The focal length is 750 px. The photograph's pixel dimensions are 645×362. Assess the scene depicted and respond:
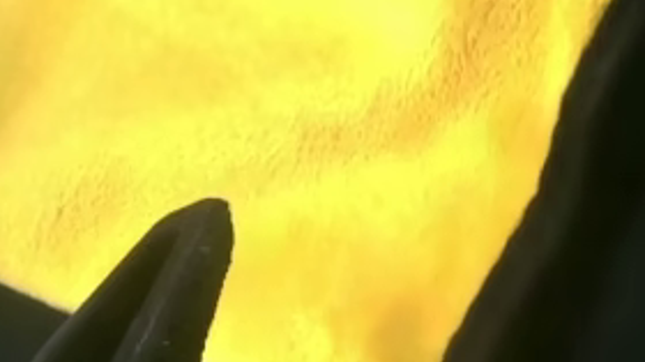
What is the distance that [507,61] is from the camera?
0.552ft

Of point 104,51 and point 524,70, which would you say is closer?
point 524,70

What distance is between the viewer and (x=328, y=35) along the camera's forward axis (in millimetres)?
191

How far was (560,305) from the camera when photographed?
16.8 centimetres

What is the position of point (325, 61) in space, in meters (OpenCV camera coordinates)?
(0.002, -0.029, 0.190)

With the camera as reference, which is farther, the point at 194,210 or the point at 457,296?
the point at 457,296

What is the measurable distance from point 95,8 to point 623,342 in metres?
0.170

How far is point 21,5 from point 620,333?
191 millimetres

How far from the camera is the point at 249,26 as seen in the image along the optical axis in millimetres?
203

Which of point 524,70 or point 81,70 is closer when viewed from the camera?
point 524,70

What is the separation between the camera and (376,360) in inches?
6.73

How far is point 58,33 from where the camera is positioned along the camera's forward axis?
233 millimetres

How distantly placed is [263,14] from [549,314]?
0.104m

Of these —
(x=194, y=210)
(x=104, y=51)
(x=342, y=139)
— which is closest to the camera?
(x=194, y=210)

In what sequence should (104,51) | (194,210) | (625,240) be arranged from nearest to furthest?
(194,210) → (625,240) → (104,51)

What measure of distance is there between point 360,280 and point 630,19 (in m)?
0.085

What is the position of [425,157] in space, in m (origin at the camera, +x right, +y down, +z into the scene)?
(0.024, -0.005, 0.176)

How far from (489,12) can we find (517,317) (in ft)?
0.227

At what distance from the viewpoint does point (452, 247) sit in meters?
0.169

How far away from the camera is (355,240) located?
180 millimetres

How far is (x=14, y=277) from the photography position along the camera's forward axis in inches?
8.58

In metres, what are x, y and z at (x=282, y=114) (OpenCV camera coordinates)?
(-0.009, -0.016, 0.192)

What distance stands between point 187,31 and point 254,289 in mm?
74
